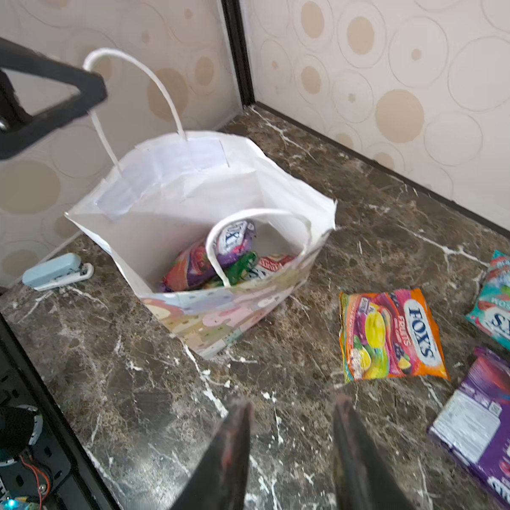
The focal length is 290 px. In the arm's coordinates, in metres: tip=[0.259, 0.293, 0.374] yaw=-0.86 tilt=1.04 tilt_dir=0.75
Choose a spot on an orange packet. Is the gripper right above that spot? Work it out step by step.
Orange packet: at (391, 338)
Going straight down, the gripper lands at: (304, 442)
Error right in the picture ≈ 0.134 m
Error up in the picture ≈ 0.121 m
Picture right, in the arm's axes = (cos(yaw), sin(yaw)) = (cos(-0.86), sin(-0.86)) = (0.652, -0.758)
Picture up, in the arm's axes = (-sin(yaw), cos(yaw)) = (0.758, 0.652)
Move = error right × picture right + error up × picture up = 0.134 × (0.652, -0.758) + 0.121 × (0.758, 0.652) = (0.179, -0.023) m
Target = tip + move = (0.259, 0.293) + (0.179, -0.023) = (0.438, 0.270) m
Distance to move = √(0.179² + (-0.023)²) = 0.180 m
Lined up (within 0.02 m)? 0.180 ≥ 0.02, so no
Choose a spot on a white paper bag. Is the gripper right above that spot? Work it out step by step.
White paper bag: at (170, 189)
Going straight down, the gripper lands at: (304, 442)
Error right in the picture ≈ -0.143 m
Error up in the picture ≈ 0.228 m
Picture right, in the arm's axes = (cos(yaw), sin(yaw)) = (cos(-0.86), sin(-0.86)) = (0.652, -0.758)
Picture up, in the arm's axes = (-sin(yaw), cos(yaw)) = (0.758, 0.652)
Move = error right × picture right + error up × picture up = -0.143 × (0.652, -0.758) + 0.228 × (0.758, 0.652) = (0.080, 0.257) m
Target = tip + move = (0.259, 0.293) + (0.080, 0.257) = (0.339, 0.550) m
Distance to move = √(0.080² + 0.257²) = 0.269 m
Lined up (within 0.02 m)? 0.269 ≥ 0.02, so no
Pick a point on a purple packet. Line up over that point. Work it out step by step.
Purple packet: at (502, 424)
Going straight down, the gripper lands at: (304, 442)
Error right in the picture ≈ 0.256 m
Error up in the picture ≈ 0.015 m
Picture right, in the arm's axes = (cos(yaw), sin(yaw)) = (cos(-0.86), sin(-0.86)) = (0.652, -0.758)
Picture up, in the arm's axes = (-sin(yaw), cos(yaw)) = (0.758, 0.652)
Move = error right × picture right + error up × picture up = 0.256 × (0.652, -0.758) + 0.015 × (0.758, 0.652) = (0.178, -0.184) m
Target = tip + move = (0.259, 0.293) + (0.178, -0.184) = (0.437, 0.109) m
Distance to move = √(0.178² + (-0.184)²) = 0.256 m
Lined up to begin with (within 0.02 m)? 0.256 ≥ 0.02, so no
